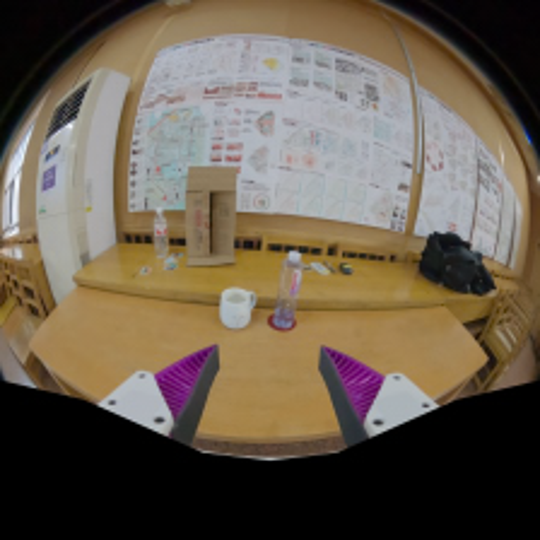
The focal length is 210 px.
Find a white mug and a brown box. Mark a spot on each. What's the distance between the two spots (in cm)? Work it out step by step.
White mug: pixel (237, 304), depth ~ 55.3 cm
Brown box: pixel (210, 191), depth ~ 82.5 cm
Difference in the image plane ~ 45.3 cm
Depth difference = 82.5 - 55.3 = 27.2 cm
Straight-line distance = sqrt(difference in the image plane**2 + depth difference**2) = sqrt(45.3**2 + 27.2**2) = 52.8 cm
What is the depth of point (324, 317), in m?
0.69
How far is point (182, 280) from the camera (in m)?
0.73
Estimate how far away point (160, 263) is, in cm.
83.3
